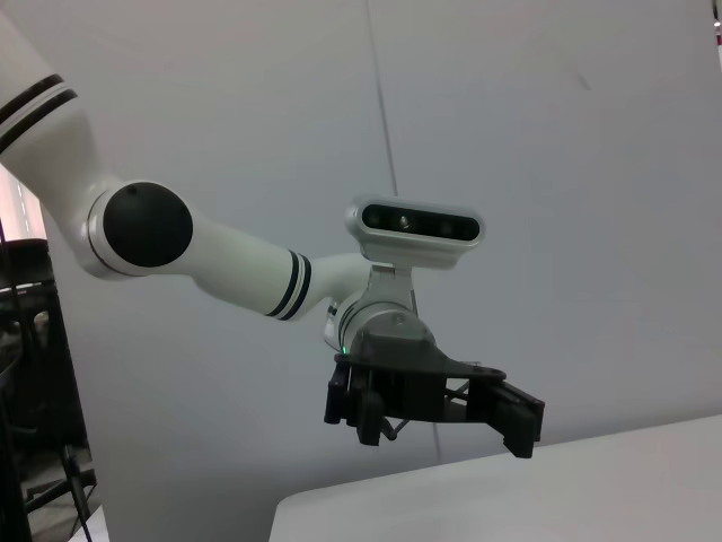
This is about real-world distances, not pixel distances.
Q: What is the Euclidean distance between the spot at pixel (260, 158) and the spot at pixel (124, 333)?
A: Straight line: 0.277 meters.
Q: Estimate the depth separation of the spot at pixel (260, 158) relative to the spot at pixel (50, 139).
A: 0.380 meters.
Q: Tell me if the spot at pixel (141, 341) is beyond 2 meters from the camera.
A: no
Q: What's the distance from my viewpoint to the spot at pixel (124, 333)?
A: Approximately 0.860 meters.
